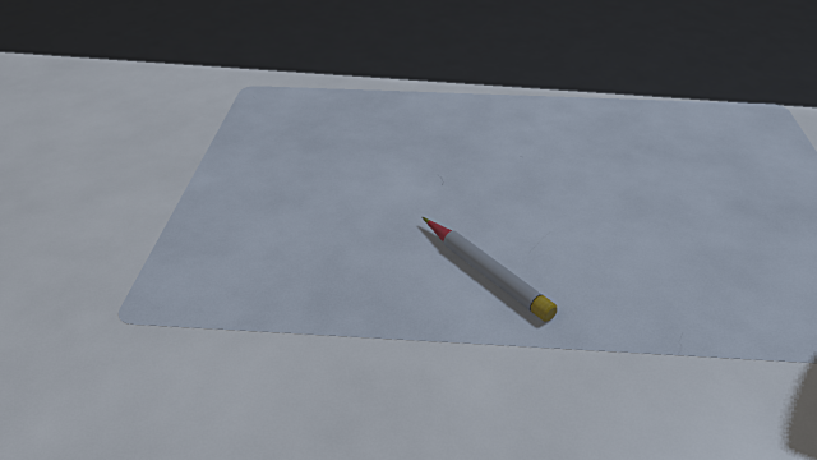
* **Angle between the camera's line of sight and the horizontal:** 38°
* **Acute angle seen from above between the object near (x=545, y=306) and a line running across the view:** 51°
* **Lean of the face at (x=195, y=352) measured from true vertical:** 90°
